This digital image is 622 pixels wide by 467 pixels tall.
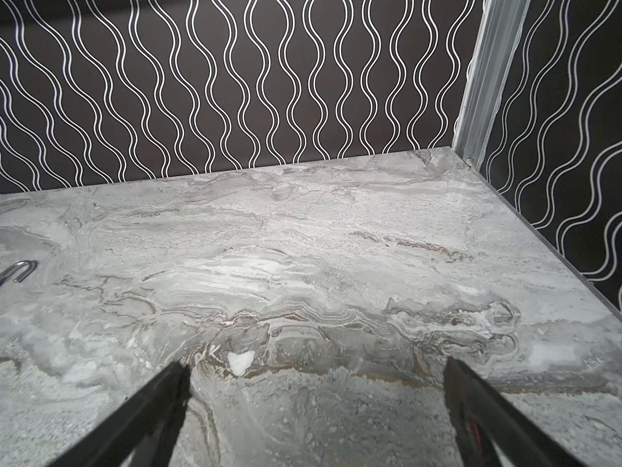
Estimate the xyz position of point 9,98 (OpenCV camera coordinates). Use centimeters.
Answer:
(-47.8, -20.1, 41.6)

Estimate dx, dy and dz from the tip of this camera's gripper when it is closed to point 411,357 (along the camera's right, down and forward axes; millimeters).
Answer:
(74, 38, 100)

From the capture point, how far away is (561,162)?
11.65 inches

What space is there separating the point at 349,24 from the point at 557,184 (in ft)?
1.091

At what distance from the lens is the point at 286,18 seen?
359 mm

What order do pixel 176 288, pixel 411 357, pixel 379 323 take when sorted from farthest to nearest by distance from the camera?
pixel 176 288 > pixel 379 323 > pixel 411 357

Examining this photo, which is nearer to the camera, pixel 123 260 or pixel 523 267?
pixel 523 267

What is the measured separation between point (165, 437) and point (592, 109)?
412 millimetres

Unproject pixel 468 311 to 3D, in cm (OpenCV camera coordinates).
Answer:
(13.2, 6.1, 21.7)

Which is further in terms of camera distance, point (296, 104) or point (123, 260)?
point (296, 104)

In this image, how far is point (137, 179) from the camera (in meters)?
0.497

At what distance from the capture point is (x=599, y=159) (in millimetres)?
254

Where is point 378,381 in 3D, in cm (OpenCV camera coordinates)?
(4.8, 9.8, 18.7)

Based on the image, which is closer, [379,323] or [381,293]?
[379,323]

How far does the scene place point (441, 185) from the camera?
0.352 metres

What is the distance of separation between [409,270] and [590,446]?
14.6 centimetres

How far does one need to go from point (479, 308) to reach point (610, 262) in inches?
6.43

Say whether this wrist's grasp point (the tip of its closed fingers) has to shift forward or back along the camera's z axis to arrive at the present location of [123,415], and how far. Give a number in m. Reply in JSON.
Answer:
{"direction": "back", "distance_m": 0.025}

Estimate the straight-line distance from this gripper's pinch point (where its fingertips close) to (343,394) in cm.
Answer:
10.7

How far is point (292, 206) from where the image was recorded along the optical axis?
35.1 cm

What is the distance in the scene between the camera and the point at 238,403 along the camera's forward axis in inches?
7.35

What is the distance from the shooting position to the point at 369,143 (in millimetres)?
463

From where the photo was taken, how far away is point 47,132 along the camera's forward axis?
447 millimetres

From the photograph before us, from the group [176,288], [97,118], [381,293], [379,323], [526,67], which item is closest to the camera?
[379,323]

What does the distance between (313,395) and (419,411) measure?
0.071 m

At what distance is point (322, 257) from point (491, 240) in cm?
17.8

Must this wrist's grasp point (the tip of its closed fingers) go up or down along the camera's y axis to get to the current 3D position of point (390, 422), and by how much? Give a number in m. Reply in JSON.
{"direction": "down", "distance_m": 0.065}
